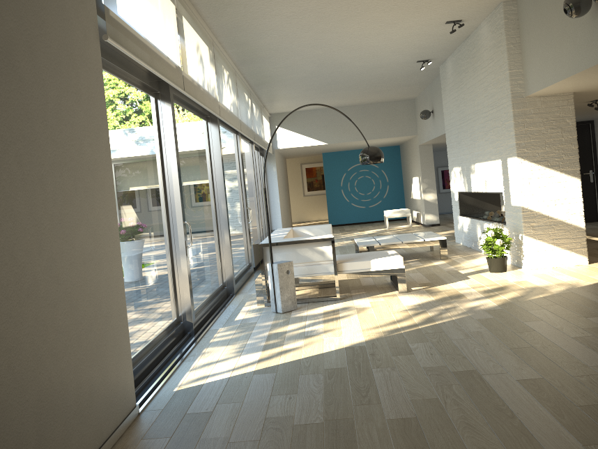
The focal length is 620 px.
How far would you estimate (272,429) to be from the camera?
305 cm

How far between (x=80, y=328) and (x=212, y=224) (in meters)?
4.18

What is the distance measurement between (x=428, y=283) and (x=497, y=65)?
9.04ft

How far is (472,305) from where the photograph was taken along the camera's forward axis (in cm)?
544

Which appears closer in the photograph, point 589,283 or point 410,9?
point 589,283

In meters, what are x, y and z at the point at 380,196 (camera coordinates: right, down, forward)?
(2.39, -0.81, 18.17)

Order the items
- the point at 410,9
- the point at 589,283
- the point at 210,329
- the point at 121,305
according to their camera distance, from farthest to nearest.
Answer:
the point at 410,9
the point at 589,283
the point at 210,329
the point at 121,305

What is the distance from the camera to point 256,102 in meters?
11.9

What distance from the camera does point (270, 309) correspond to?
20.3ft

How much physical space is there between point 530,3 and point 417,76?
4.94 metres

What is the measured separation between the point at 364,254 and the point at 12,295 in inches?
196

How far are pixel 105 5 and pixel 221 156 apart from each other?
12.4 feet

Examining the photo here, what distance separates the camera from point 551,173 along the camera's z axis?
22.9ft

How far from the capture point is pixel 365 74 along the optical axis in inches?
421

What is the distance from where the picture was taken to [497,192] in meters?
7.94

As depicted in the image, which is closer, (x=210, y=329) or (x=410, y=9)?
(x=210, y=329)

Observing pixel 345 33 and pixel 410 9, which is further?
pixel 345 33

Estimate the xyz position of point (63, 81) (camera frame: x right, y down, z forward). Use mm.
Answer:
(-1079, -657, 2803)

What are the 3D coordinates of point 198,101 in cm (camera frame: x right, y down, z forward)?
(-96, -118, 587)

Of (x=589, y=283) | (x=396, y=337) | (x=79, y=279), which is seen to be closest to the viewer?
(x=79, y=279)

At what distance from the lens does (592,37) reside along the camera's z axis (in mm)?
5147

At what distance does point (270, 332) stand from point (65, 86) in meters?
2.92

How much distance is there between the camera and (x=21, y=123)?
2371mm
